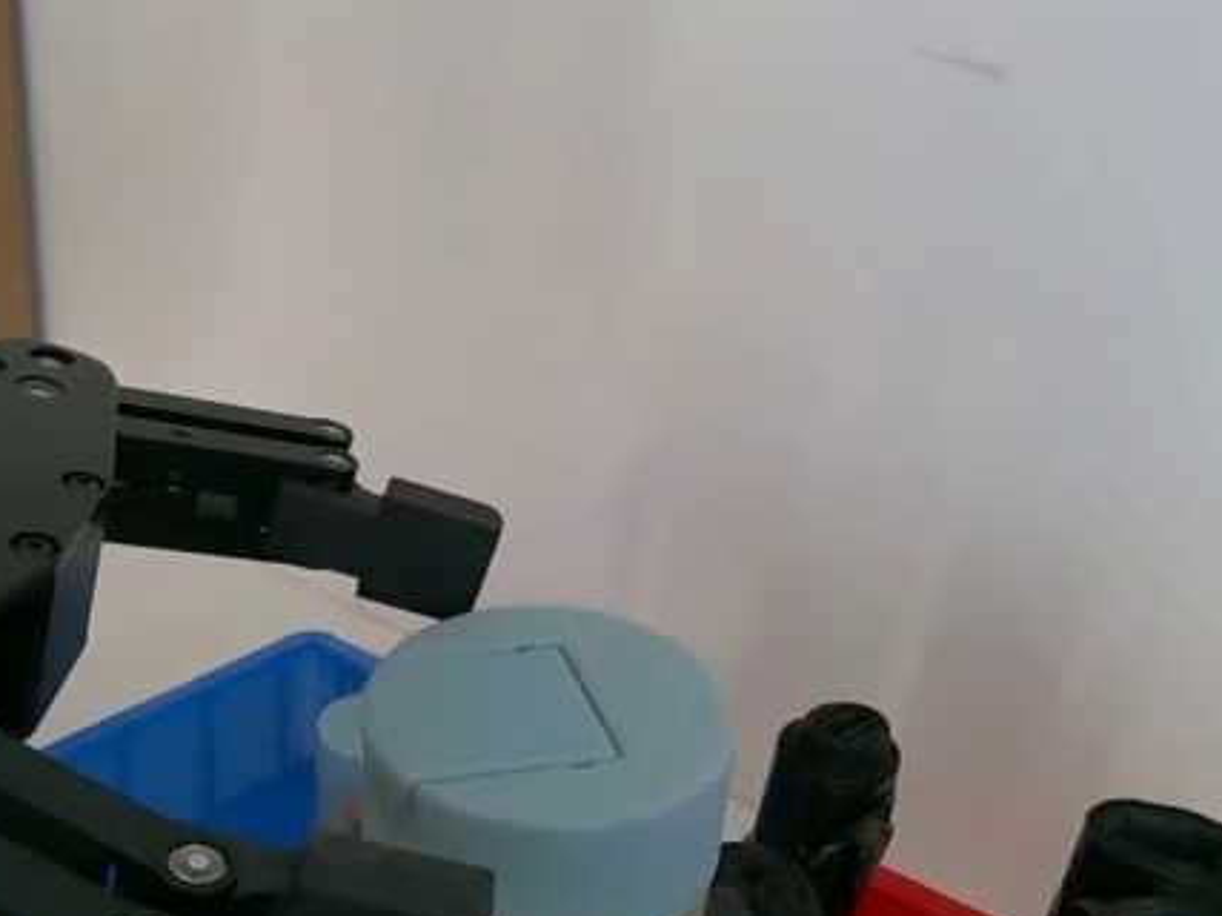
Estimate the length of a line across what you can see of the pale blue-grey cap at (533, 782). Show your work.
True span ≈ 3.6 cm
Edges: (364, 782), (728, 782)
Apparent span = 728 - 364 = 364 px
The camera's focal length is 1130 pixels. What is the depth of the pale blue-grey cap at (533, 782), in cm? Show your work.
Distance from the camera = focal length · true span / apparent span = 1130 · 3.6 / 364 = 11.2 cm
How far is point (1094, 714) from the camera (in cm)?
46.7
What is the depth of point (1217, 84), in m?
0.377
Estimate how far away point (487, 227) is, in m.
0.564
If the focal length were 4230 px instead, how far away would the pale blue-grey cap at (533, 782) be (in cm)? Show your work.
Distance from the camera = focal length · true span / apparent span = 4230 · 3.6 / 364 = 41.8 cm
